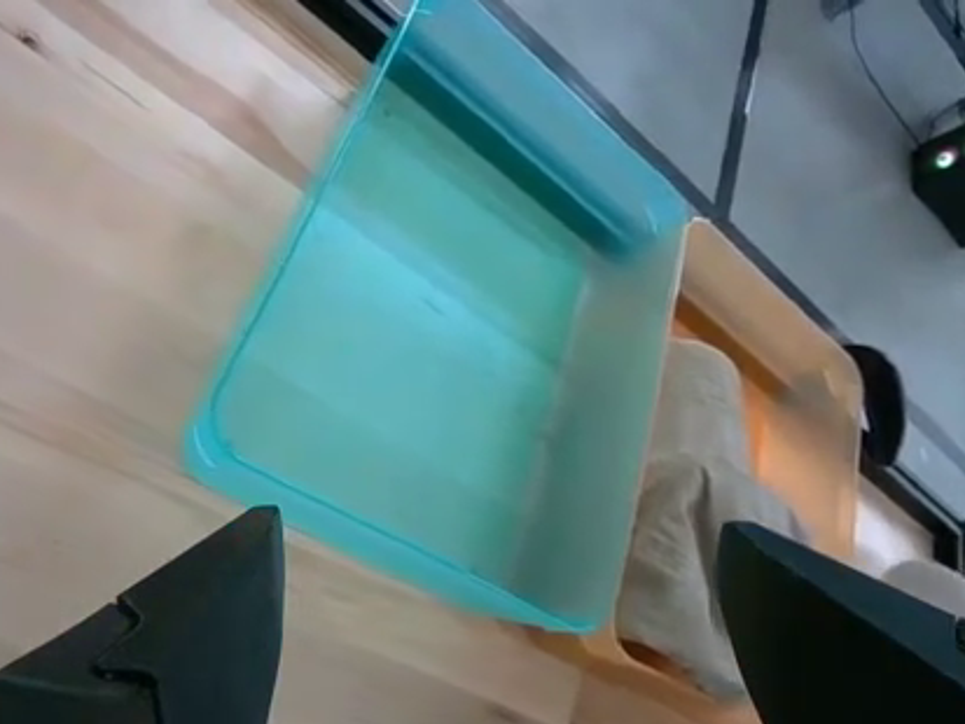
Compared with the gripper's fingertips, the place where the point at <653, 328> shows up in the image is higher.
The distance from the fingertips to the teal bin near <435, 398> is 27.1cm.
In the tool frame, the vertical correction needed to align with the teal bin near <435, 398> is 6.0cm down.
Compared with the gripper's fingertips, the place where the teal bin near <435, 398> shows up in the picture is higher.
